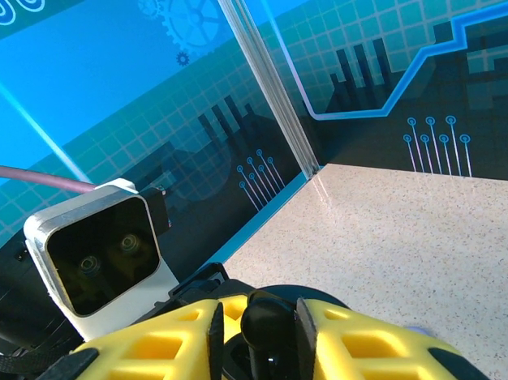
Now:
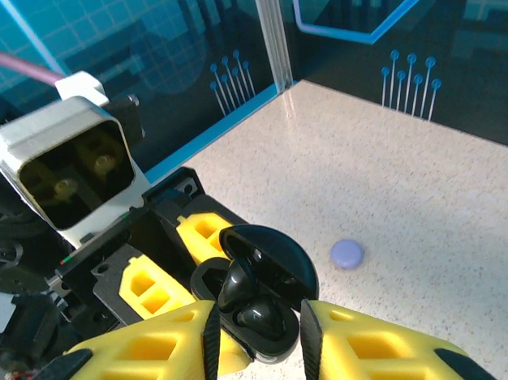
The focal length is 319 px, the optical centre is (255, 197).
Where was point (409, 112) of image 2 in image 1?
[445, 172]
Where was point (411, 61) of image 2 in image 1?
[430, 124]
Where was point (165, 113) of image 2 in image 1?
[199, 218]
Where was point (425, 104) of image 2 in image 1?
[460, 160]
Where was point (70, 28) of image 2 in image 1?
[109, 160]
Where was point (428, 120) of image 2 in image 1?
[470, 176]
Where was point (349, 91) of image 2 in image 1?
[376, 164]
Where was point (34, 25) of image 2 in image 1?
[80, 164]
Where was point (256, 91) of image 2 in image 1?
[285, 182]
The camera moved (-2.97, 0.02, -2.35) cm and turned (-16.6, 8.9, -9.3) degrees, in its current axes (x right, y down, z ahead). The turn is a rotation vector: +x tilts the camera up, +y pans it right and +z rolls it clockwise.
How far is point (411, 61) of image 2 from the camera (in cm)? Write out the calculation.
In image 1: (430, 124)
Lens distortion: small
Corrected for the turn = (430, 124) rotated by (16.6, -8.9, 9.3) degrees = (401, 55)
Disparity in x = 401 − 411 = -10 px
Pixels from centre = 401 − 255 = 146 px
Depth = (focal length × move right − pixels from centre × move ahead) ÷ disparity = (319 × (-2.97) − 146 × (-2.35)) ÷ (-10) = (-947.43 − (-343.1)) ÷ (-10) = -604.33 ÷ (-10) = 60.4 cm
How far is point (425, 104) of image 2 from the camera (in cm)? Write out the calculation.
In image 1: (460, 160)
Lens distortion: small
Corrected for the turn = (460, 160) rotated by (16.6, -8.9, 9.3) degrees = (416, 98)
Disparity in x = 416 − 425 = -9 px, too small to triangulate
Depth ≈ 64.6 cm
